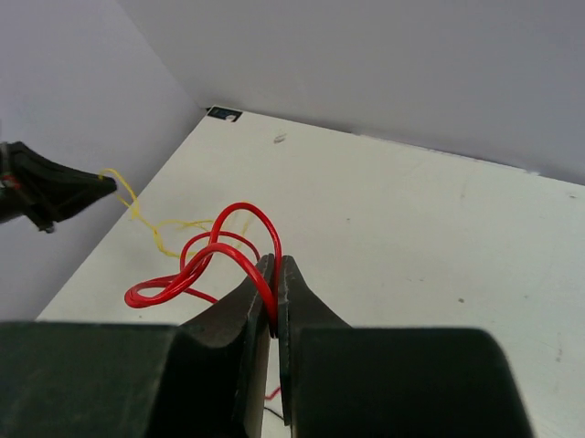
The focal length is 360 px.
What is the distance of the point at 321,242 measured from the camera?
1.910 feet

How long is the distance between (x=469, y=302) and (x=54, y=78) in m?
0.819

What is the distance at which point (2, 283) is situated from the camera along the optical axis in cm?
72.3

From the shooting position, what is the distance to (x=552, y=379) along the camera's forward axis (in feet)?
1.251

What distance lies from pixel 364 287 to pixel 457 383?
49.6 cm

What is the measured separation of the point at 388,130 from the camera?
0.632 meters

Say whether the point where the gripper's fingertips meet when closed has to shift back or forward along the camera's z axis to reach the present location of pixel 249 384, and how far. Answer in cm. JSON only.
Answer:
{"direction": "back", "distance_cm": 9.3}

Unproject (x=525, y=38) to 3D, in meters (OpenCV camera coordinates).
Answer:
(0.246, -0.197, 0.375)

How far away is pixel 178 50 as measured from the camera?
77.4 cm

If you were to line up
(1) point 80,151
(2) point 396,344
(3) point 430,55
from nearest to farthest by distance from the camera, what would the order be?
(2) point 396,344 < (3) point 430,55 < (1) point 80,151

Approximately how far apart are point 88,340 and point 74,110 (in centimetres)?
85.4

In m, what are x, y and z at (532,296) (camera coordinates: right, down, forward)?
(0.290, 0.087, 0.429)

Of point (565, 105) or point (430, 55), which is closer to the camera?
point (565, 105)

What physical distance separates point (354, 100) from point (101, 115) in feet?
1.788

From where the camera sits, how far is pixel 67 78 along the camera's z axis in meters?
0.701

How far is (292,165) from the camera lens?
2.284 ft

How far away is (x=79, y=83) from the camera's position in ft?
2.362

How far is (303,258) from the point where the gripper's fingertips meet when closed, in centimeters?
42.8

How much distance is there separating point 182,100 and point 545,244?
83.5cm

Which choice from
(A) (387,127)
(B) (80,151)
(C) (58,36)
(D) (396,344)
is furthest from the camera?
(B) (80,151)

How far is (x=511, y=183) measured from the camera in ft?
1.678

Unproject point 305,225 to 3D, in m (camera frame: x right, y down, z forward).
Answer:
(0.022, 0.002, 0.610)

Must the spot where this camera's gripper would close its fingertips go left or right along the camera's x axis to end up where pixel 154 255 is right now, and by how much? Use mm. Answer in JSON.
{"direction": "left", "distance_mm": 269}

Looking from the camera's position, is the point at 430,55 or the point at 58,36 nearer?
the point at 430,55

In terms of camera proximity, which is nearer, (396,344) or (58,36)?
(396,344)

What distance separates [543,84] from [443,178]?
184mm

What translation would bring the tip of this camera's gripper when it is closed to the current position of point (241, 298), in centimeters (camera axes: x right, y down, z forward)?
(-0.7, 0.3, -5.3)
